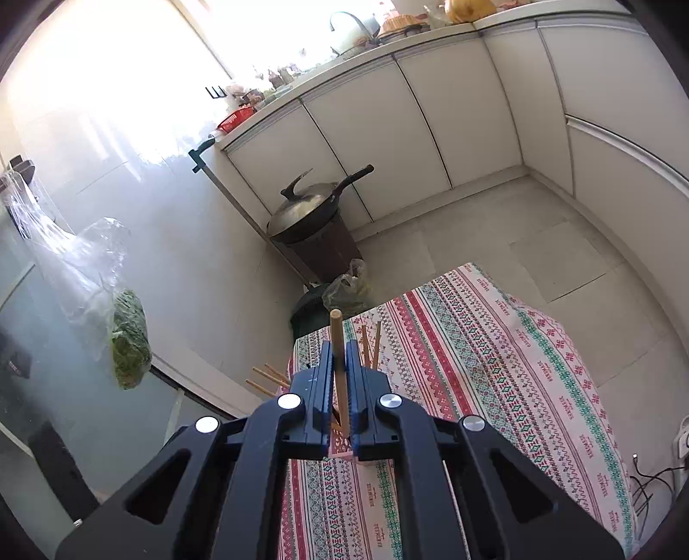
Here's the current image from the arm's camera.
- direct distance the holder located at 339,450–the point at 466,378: 22 cm
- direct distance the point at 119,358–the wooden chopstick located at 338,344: 32 cm
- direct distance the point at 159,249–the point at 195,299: 17 cm
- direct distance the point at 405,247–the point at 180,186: 90 cm
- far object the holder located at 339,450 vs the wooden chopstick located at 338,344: The holder
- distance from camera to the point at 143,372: 28 cm
